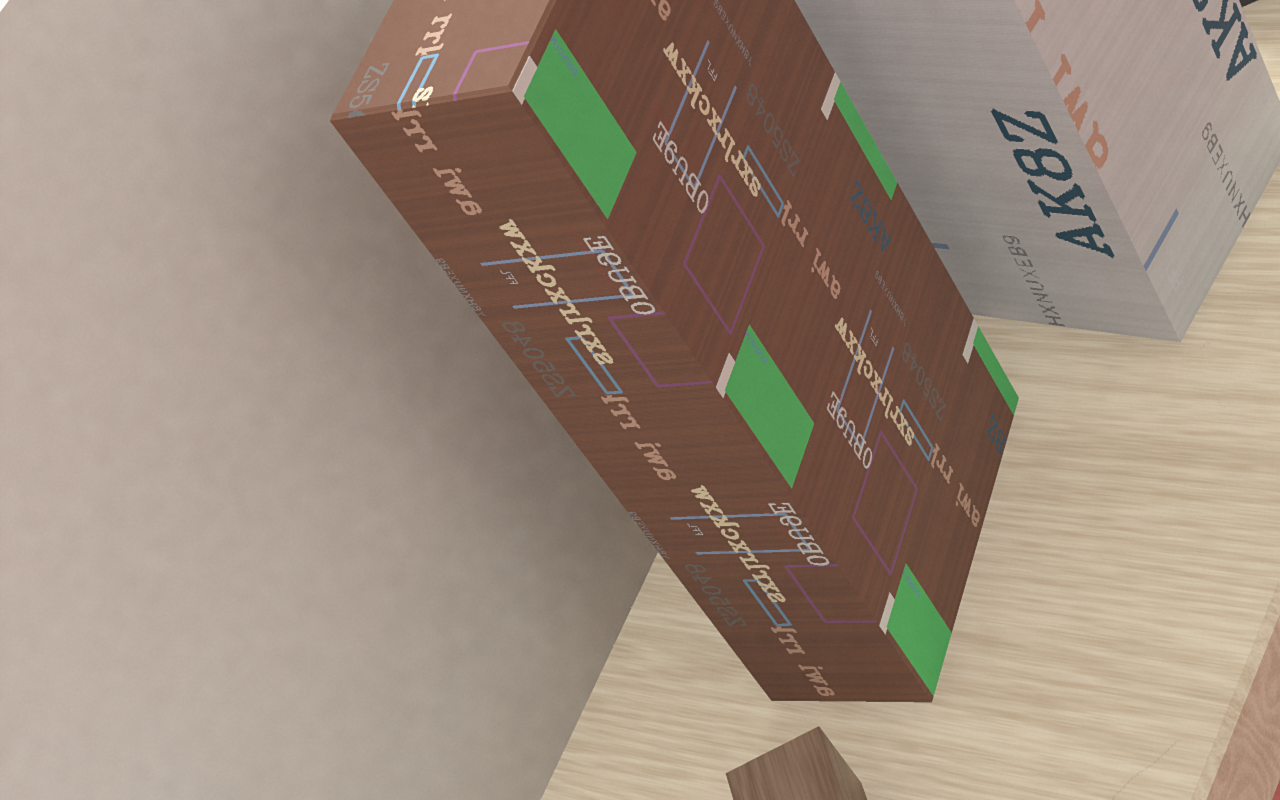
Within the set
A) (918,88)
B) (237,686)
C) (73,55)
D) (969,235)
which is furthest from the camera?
(969,235)

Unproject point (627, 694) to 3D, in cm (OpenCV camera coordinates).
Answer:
(-0.3, 6.8, 55.7)

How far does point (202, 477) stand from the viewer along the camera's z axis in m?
0.463

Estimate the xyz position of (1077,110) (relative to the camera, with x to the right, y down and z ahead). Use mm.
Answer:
(91, -60, 502)

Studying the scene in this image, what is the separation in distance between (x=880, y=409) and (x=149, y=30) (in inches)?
6.55

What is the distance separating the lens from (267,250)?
0.476 m

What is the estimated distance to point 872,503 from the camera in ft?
1.623

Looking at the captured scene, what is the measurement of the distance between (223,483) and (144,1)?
9.3 cm

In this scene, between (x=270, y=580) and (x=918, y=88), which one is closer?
(x=270, y=580)

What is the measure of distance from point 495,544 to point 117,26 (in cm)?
15.0

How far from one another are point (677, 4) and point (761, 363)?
0.070 metres

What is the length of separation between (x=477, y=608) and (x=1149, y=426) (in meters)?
0.155

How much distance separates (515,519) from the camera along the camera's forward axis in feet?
1.769

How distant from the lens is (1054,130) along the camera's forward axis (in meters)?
0.507

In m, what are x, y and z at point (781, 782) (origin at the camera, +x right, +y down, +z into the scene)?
(0.029, 0.078, 0.489)

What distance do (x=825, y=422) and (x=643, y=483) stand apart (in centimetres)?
3.8

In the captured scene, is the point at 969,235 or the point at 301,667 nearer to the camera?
the point at 301,667

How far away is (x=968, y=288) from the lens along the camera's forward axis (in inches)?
22.65

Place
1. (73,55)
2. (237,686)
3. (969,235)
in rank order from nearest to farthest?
(73,55)
(237,686)
(969,235)

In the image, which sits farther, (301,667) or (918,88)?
(918,88)

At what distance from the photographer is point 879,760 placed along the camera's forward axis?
1.671 feet

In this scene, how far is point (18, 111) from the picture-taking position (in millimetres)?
427

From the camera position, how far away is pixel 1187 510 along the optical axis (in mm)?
514
